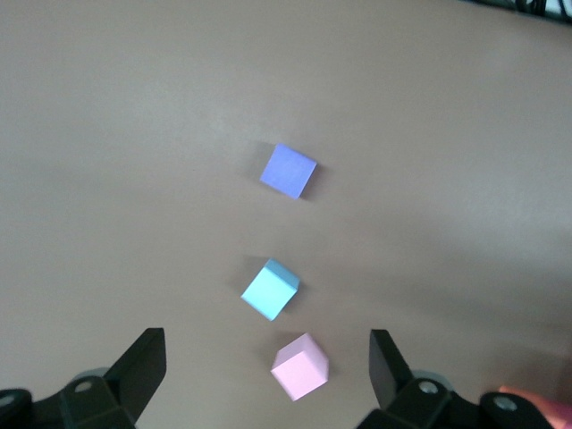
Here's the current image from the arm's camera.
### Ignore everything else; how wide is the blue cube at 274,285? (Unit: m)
~0.059 meters.

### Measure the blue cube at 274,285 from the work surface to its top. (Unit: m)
~0.059 meters.

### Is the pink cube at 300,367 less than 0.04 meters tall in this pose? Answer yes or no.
No.

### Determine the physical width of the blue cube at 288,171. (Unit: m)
~0.061 meters.

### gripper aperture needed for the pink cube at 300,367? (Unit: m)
~0.083 meters.

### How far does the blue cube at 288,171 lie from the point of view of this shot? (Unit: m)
~0.496 meters.

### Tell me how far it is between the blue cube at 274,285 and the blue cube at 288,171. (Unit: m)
~0.170 meters.

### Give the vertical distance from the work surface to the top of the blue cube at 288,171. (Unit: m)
~0.058 meters.

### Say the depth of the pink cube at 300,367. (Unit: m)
~0.525 meters.

